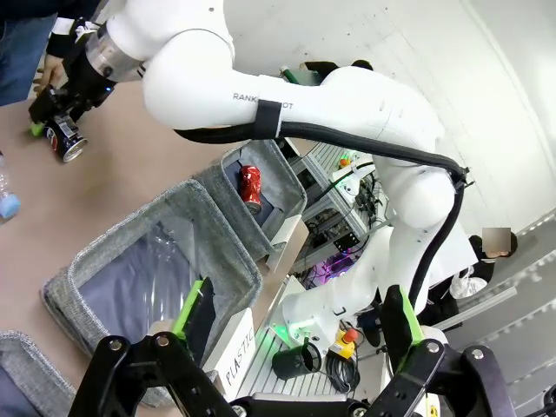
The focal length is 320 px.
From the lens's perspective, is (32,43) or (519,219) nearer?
(32,43)

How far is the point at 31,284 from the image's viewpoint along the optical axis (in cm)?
31.0

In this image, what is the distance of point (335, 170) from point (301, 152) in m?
0.354

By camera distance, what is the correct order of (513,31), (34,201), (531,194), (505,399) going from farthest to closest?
(531,194) → (513,31) → (34,201) → (505,399)

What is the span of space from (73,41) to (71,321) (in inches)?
15.99

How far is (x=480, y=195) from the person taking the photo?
2.865 metres

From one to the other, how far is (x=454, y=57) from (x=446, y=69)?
0.157 metres

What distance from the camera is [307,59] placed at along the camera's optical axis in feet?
9.686

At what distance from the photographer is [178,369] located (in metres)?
0.087

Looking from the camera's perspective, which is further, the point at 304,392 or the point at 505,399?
the point at 304,392

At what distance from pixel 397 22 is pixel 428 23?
0.305 metres

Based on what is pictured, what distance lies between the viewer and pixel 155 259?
0.485 meters

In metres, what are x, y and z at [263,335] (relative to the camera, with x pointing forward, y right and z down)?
(0.783, -0.037, 0.321)

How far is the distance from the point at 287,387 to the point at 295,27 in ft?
10.200

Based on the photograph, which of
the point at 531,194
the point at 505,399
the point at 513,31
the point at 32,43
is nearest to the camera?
the point at 505,399

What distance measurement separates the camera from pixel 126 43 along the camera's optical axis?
31.7cm

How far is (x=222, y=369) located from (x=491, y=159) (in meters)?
3.286

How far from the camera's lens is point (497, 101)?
239.8cm

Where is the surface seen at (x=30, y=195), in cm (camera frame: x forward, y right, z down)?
(35.8, -35.9, -2.5)

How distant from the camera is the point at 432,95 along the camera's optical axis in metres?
2.650

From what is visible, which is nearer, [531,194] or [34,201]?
[34,201]

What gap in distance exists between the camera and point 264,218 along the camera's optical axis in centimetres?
79.5

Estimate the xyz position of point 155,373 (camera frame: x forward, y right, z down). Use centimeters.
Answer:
(9.5, -4.3, 5.6)
